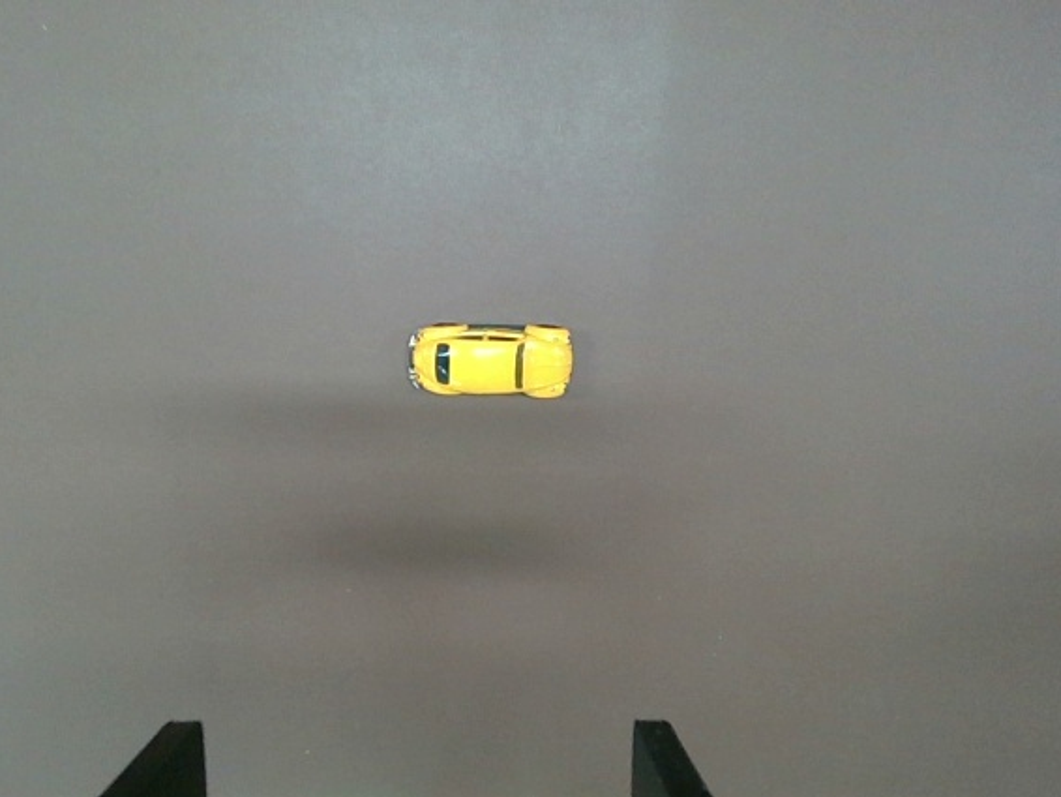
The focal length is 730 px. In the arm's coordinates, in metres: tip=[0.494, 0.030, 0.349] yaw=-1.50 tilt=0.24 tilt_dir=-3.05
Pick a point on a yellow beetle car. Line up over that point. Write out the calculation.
Yellow beetle car: pixel (454, 357)
Where the gripper would land: (447, 392)
Offset right in the picture ≈ 0.006 m
Offset up in the picture ≈ 0.025 m
Picture right, in the arm's axes = (cos(yaw), sin(yaw)) = (cos(-1.50), sin(-1.50)) = (0.071, -0.997)
Picture up, in the arm's axes = (-sin(yaw), cos(yaw)) = (0.997, 0.071)
Move = offset right × picture right + offset up × picture up = 0.006 × (0.071, -0.997) + 0.025 × (0.997, 0.071) = (0.025, -0.004) m
New position = tip + move = (0.494, 0.030) + (0.025, -0.004) = (0.519, 0.026) m
Distance to move = √(0.025² + (-0.004)²) = 0.025 m
Lined up before the move (within 0.02 m)? 0.025 ≥ 0.02, so no
